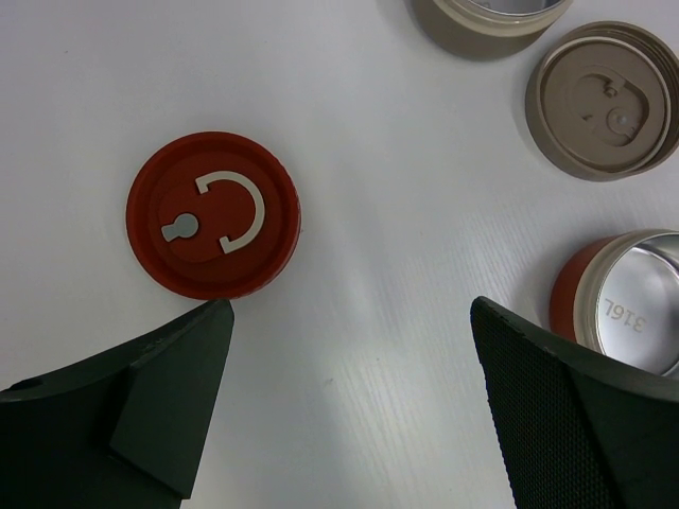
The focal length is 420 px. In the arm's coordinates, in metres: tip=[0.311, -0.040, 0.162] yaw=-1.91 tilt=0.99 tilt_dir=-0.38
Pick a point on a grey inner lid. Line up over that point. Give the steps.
Grey inner lid: pixel (605, 92)
Where the gripper would land: (340, 307)
Error right in the image ~ 0.200 m
Error up in the image ~ 0.160 m
Image right, in the arm's axes = (cos(yaw), sin(yaw)) = (cos(-1.91), sin(-1.91)) = (-0.333, -0.943)
Image up, in the arm's axes = (-sin(yaw), cos(yaw)) = (0.943, -0.333)
Move = error right * image right + error up * image up = 0.200 * (-0.333, -0.943) + 0.160 * (0.943, -0.333) = (0.084, -0.242) m
Target = tip + move = (0.311, -0.040) + (0.084, -0.242) = (0.395, -0.282) m
Distance to move = sqrt(0.084**2 + (-0.242)**2) = 0.256 m
Lined up before the move (within 0.02 m)? 0.256 >= 0.02, so no
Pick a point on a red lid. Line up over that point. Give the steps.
Red lid: pixel (215, 216)
Where the gripper would land: (340, 307)
Error right in the image ~ -0.084 m
Error up in the image ~ 0.061 m
Image right, in the arm's axes = (cos(yaw), sin(yaw)) = (cos(-1.91), sin(-1.91)) = (-0.333, -0.943)
Image up, in the arm's axes = (-sin(yaw), cos(yaw)) = (0.943, -0.333)
Move = error right * image right + error up * image up = -0.084 * (-0.333, -0.943) + 0.061 * (0.943, -0.333) = (0.085, 0.059) m
Target = tip + move = (0.311, -0.040) + (0.085, 0.059) = (0.396, 0.019) m
Distance to move = sqrt(0.085**2 + 0.059**2) = 0.103 m
Lined up before the move (within 0.02 m)? 0.103 >= 0.02, so no
